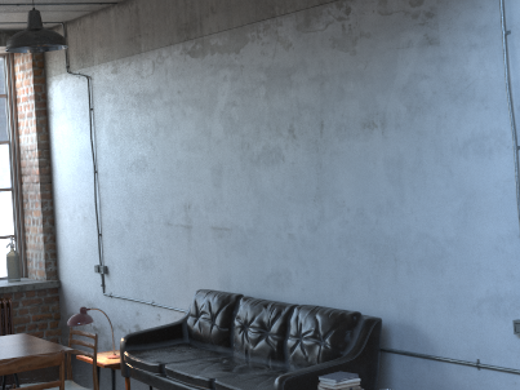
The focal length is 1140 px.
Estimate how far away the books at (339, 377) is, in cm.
735.1
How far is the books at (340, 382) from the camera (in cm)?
734.3
